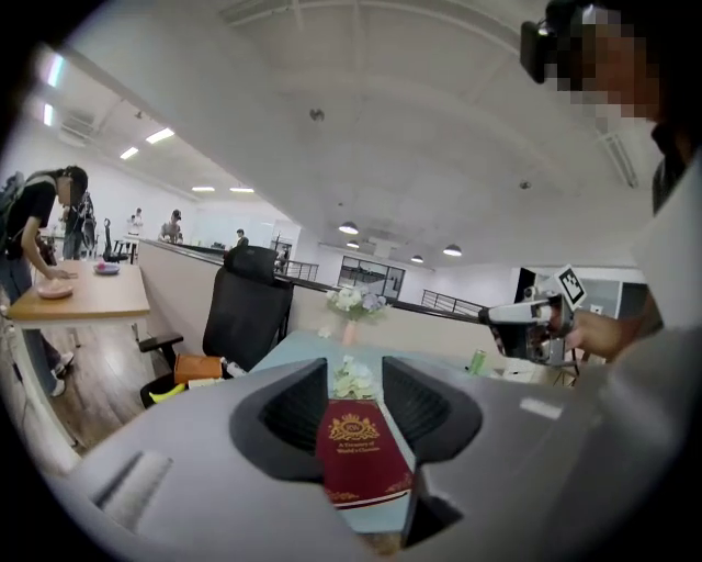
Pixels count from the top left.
The distance between the lens and point (x=386, y=290) is 23.7 ft.
Measured from the camera, point (x=347, y=259) is 23.6 ft away.
Measured point to point, point (x=419, y=234) and point (x=470, y=291) are 8.6 ft apart.
distance from point (x=201, y=235) to point (x=386, y=290) is roughly 24.5 ft
The camera depth at point (x=419, y=213) is 14.3 ft.
In camera coordinates, point (x=470, y=291) has a depth of 16.0 ft.
The distance separating point (x=419, y=213) and point (x=347, y=259) is roughly 12.2 ft.
